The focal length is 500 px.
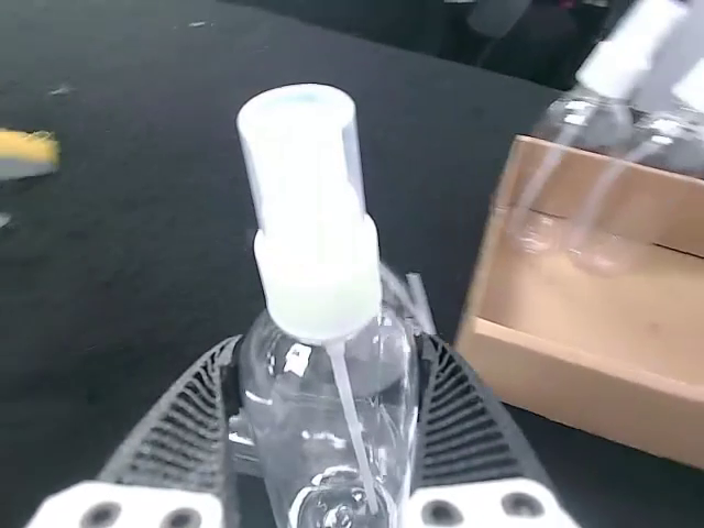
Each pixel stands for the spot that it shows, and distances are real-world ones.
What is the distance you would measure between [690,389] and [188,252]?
25.4 centimetres

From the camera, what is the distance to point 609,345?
0.267 meters

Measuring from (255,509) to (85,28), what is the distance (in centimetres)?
43.2

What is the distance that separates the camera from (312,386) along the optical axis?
111 mm

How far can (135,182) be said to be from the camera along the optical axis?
0.327m

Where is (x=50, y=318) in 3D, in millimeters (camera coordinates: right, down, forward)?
(-153, 31, 260)

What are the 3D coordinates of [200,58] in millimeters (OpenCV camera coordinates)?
(-121, -167, 419)

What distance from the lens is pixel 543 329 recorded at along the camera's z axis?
0.889 ft

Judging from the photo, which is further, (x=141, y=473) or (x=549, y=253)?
(x=549, y=253)

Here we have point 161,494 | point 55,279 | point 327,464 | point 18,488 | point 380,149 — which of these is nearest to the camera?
point 161,494

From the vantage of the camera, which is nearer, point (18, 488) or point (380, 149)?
point (18, 488)

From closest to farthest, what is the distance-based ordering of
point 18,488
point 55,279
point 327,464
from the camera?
point 327,464 < point 18,488 < point 55,279

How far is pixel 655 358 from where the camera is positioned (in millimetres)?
263

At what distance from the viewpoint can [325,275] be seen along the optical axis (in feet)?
0.303

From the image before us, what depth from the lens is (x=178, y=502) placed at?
77 millimetres

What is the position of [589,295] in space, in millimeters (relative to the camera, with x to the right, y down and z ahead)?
(140, 21, 288)

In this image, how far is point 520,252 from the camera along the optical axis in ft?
1.002

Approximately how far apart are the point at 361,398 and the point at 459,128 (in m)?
0.303

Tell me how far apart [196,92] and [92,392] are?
0.244 meters

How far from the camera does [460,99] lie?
1.298 feet

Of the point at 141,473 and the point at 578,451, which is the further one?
the point at 578,451

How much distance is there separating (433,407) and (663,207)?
272mm

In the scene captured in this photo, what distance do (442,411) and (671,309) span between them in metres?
0.246
